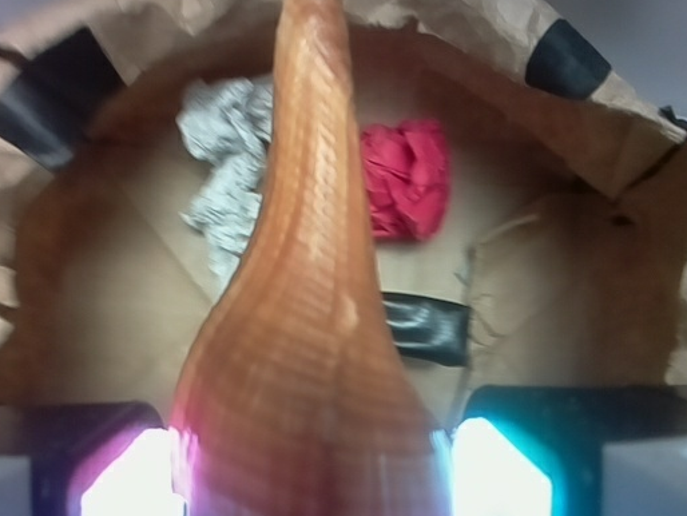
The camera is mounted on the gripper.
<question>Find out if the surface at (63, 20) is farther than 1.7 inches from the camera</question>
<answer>yes</answer>
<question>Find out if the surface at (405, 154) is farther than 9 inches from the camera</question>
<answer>no</answer>
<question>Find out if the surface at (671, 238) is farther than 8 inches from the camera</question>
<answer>no</answer>
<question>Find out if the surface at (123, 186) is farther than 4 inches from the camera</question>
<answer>yes</answer>
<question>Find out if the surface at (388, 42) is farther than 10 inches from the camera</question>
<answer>no</answer>
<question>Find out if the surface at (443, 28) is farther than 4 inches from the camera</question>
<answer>yes</answer>
